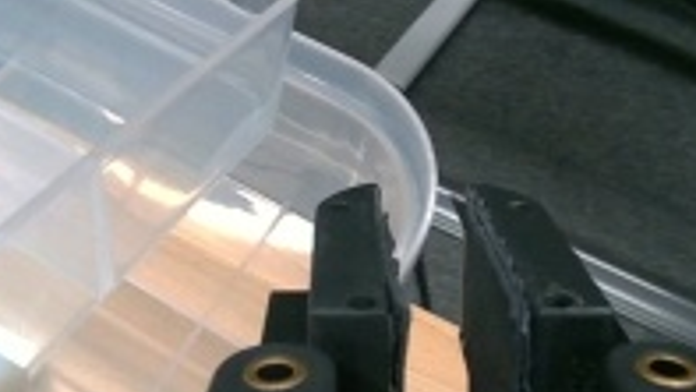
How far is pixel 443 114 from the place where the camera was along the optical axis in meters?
1.359

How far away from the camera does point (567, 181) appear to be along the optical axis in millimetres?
1300

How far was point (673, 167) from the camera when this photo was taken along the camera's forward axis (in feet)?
4.452

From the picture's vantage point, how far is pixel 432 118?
4.431 ft

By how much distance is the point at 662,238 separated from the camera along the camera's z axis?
125.2cm

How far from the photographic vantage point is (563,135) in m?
1.369

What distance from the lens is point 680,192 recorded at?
1.321m

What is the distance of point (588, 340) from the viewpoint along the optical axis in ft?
0.248

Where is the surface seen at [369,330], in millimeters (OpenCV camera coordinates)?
(2, 14, 79)

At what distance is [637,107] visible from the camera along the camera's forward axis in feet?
4.750
